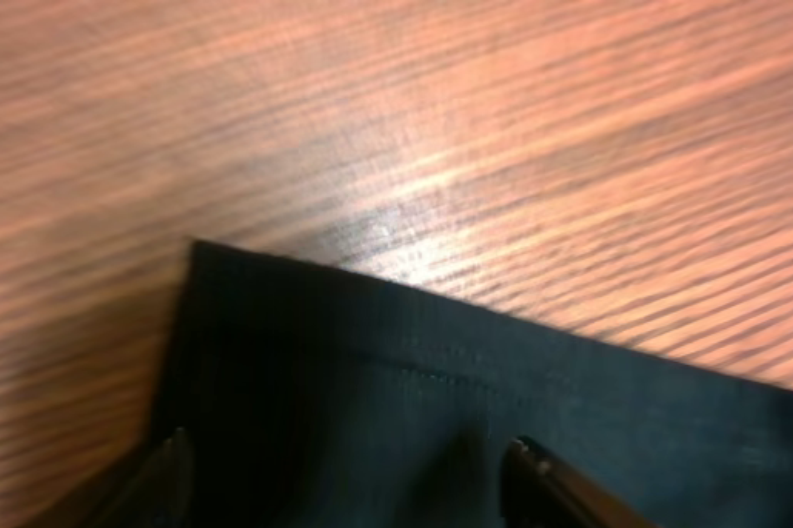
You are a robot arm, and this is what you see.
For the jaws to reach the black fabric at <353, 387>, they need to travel 0.1 inches right, 0.1 inches up and 0.6 inches forward.
